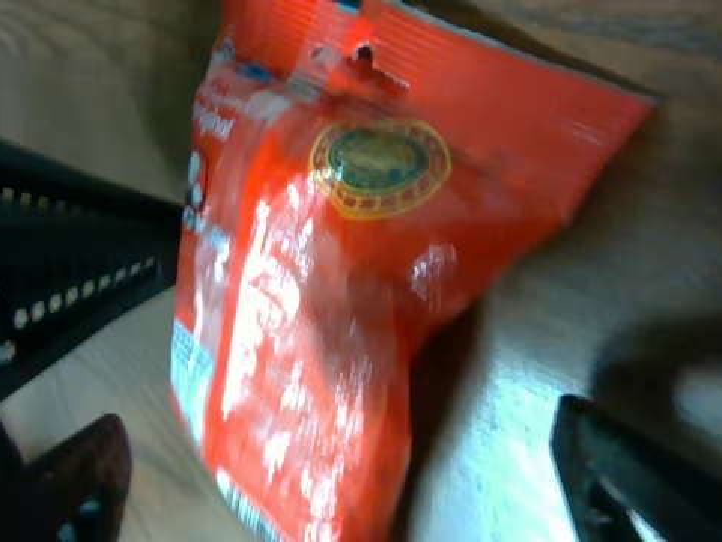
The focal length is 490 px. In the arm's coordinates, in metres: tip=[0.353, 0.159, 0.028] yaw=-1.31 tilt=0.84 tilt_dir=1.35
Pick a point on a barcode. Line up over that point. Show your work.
Barcode: pixel (250, 509)
Spot straight below the gripper: (365, 430)
Gap right in the image ≈ -0.039 m
Gap up in the image ≈ -0.033 m
Image right, in the arm's axes = (cos(yaw), sin(yaw)) = (cos(-1.31), sin(-1.31)) = (0.258, -0.966)
Image up, in the arm's axes = (-sin(yaw), cos(yaw)) = (0.966, 0.258)
Move = gap right * image right + gap up * image up = -0.039 * (0.258, -0.966) + (-0.033) * (0.966, 0.258) = (-0.042, 0.029) m
Goal = tip + move = (0.353, 0.159) + (-0.042, 0.029) = (0.311, 0.188) m
Distance to move = sqrt((-0.042)^2 + 0.029^2) = 0.051 m
Already lined up (within 0.02 m)? 0.051 >= 0.02, so no
